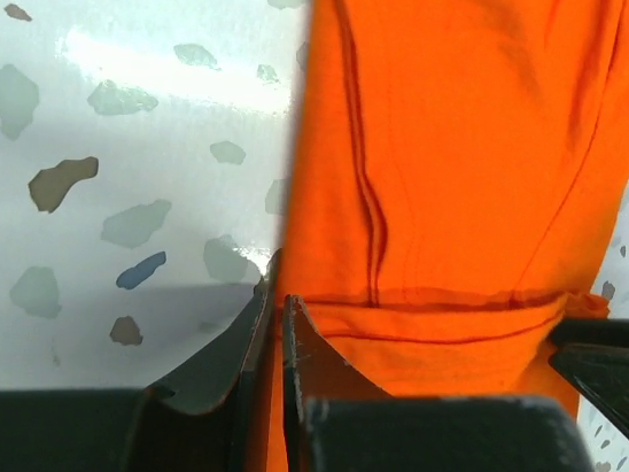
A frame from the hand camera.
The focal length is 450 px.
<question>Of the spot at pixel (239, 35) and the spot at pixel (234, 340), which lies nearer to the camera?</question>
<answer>the spot at pixel (234, 340)</answer>
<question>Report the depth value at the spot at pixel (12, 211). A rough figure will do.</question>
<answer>11cm</answer>
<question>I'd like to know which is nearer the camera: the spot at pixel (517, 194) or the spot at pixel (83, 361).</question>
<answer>the spot at pixel (83, 361)</answer>
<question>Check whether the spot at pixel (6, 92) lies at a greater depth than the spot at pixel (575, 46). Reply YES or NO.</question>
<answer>NO</answer>
